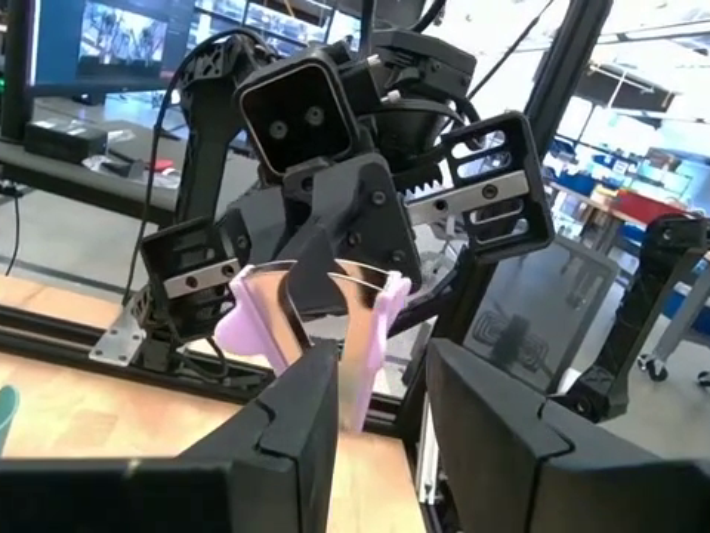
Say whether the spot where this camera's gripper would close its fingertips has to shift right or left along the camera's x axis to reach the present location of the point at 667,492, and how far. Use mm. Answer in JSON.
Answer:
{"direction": "right", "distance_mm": 20}

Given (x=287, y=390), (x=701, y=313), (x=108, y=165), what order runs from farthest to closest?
(x=701, y=313) > (x=108, y=165) > (x=287, y=390)

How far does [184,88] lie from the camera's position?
508 millimetres

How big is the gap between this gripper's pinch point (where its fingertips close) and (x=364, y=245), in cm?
8.9

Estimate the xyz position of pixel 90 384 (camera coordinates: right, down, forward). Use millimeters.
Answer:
(-335, 149, 588)

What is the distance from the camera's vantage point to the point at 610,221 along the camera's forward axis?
427.5 centimetres

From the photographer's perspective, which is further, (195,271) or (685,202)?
(685,202)

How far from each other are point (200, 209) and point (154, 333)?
7.31 inches

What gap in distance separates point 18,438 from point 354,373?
1.716 ft

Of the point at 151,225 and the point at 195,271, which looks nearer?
the point at 195,271

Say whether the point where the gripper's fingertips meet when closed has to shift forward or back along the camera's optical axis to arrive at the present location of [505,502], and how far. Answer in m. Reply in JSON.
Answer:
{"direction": "back", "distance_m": 0.040}

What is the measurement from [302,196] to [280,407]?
0.15 metres

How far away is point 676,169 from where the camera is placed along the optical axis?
4.67 m

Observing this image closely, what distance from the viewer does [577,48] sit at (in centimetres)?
51.6

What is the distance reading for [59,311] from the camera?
697 mm

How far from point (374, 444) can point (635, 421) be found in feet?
10.04

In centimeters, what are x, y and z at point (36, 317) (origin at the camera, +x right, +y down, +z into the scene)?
(-44.9, 7.2, 65.1)

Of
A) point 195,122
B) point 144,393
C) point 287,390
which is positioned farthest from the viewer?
point 144,393

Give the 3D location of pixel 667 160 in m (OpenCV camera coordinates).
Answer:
(2.997, -1.015, 4.690)

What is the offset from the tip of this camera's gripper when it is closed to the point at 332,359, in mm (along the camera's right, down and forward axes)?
(-10, -2, -16)

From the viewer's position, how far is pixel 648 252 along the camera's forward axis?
2.276 feet

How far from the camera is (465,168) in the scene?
0.679 feet

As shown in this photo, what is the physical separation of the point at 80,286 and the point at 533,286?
2.16m

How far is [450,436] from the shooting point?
0.297 feet

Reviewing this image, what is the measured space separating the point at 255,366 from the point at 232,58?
0.44 m

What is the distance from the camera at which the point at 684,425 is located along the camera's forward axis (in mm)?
3219

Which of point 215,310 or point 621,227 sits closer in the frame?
point 215,310
